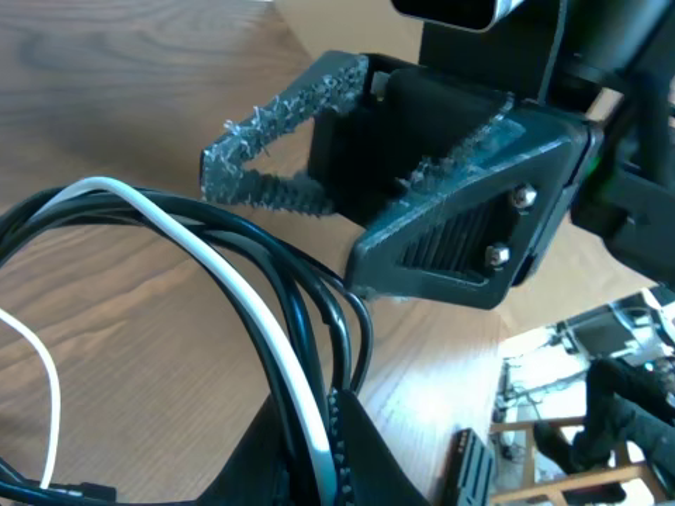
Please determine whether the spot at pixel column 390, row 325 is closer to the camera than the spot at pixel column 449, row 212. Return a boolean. False
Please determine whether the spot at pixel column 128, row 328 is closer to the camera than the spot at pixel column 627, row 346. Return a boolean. True
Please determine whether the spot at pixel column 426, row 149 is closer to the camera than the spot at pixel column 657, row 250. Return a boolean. True
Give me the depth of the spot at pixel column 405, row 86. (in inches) 6.7 inches.
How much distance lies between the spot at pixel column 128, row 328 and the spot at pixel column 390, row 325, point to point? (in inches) 14.8 inches.
